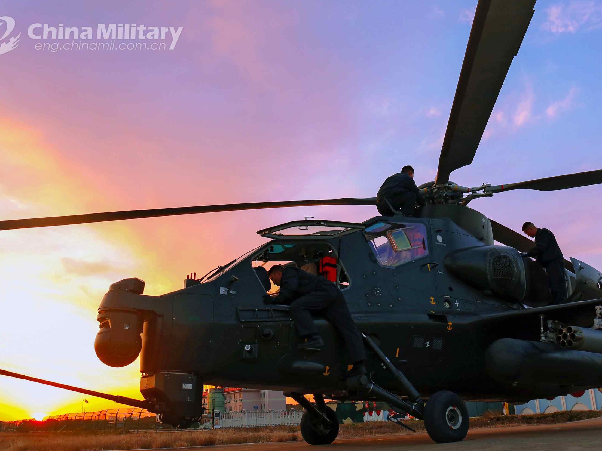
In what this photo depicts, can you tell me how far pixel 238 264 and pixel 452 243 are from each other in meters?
4.14

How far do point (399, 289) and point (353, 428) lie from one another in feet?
40.0

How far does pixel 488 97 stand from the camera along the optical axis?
331 inches

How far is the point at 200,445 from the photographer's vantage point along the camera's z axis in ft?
44.3

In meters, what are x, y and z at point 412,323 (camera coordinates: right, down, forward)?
(1.81, 1.58, 8.74)

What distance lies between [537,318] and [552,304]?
0.81 meters

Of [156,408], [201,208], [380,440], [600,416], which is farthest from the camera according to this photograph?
[600,416]

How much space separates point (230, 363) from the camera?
7370mm

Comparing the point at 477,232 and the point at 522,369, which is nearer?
the point at 522,369

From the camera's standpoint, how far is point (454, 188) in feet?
35.7

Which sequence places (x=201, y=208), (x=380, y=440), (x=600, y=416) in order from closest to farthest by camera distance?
(x=201, y=208)
(x=380, y=440)
(x=600, y=416)

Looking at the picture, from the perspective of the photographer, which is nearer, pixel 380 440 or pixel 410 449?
pixel 410 449

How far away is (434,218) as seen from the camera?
403 inches

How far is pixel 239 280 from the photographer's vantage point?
7.91m

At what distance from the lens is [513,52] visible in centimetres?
751

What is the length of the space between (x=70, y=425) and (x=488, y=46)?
104ft

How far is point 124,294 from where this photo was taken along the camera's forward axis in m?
7.04

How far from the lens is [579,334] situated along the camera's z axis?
30.2 feet

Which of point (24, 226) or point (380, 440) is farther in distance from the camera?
point (380, 440)

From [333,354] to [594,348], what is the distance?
5.04 meters

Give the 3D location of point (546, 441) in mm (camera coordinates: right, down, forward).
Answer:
(3067, 2706, 6659)

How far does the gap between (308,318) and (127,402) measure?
2.58m

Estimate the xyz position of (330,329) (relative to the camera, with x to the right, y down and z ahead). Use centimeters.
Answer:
(44, 152, 794)
